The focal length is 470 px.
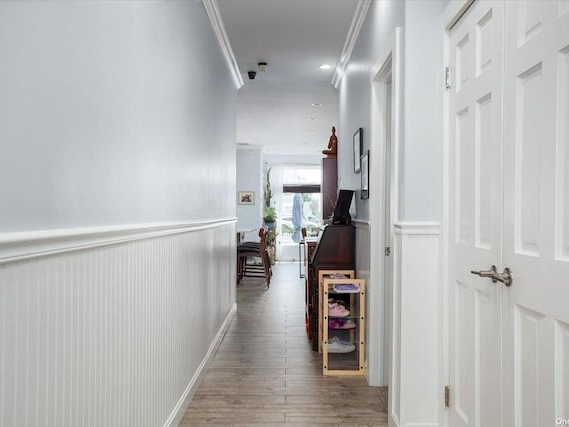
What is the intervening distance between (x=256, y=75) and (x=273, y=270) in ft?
16.9

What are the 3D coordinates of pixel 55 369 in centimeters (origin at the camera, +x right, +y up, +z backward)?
(-58, -39, -119)

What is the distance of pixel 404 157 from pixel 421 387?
3.68 feet

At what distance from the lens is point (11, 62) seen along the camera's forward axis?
1006 millimetres

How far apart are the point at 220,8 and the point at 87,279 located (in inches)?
109

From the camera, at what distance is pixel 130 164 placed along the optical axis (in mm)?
1766

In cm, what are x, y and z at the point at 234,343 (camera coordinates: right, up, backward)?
(-43, -113, -409)

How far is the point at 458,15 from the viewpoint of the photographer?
6.64 ft

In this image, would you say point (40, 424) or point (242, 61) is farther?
point (242, 61)

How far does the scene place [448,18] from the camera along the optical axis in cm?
212

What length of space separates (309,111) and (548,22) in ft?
19.3

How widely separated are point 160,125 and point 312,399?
1.86m

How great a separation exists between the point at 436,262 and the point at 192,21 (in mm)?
1987

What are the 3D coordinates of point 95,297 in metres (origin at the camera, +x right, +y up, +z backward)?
(-0.57, -0.25, -1.43)

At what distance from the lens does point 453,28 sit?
6.97ft

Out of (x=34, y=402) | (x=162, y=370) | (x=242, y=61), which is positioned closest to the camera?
(x=34, y=402)

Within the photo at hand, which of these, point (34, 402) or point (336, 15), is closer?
point (34, 402)

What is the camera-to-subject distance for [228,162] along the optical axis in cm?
450

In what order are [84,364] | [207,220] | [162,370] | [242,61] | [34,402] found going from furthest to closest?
[242,61]
[207,220]
[162,370]
[84,364]
[34,402]

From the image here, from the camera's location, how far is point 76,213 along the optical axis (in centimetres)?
132

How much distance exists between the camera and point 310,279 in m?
4.29

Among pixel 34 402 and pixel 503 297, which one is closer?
pixel 34 402

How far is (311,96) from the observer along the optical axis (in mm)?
6206
